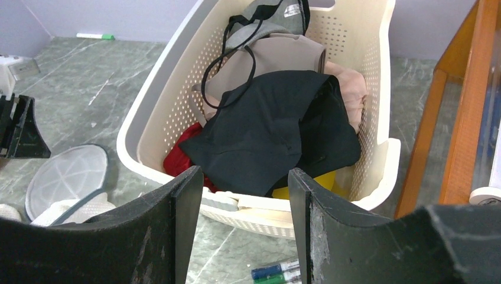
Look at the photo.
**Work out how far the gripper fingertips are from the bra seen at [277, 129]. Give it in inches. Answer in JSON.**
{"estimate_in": 4.3}

